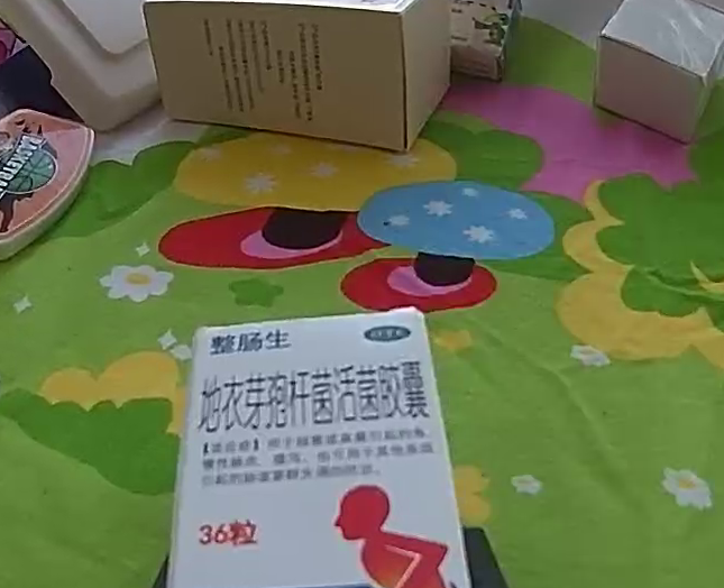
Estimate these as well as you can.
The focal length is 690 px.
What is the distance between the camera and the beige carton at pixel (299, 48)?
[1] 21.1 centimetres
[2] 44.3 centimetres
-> [1] 21.1 centimetres
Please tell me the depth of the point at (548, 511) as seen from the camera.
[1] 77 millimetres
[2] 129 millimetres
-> [2] 129 millimetres
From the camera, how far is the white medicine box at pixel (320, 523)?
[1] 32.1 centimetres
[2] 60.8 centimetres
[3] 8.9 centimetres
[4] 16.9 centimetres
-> [3] 8.9 centimetres
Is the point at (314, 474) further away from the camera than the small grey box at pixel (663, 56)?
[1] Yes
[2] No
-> [2] No
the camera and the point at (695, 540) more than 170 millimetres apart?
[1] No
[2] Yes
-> [1] No
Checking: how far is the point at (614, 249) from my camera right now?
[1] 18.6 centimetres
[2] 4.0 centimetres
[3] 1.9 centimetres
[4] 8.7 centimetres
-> [1] 18.6 centimetres
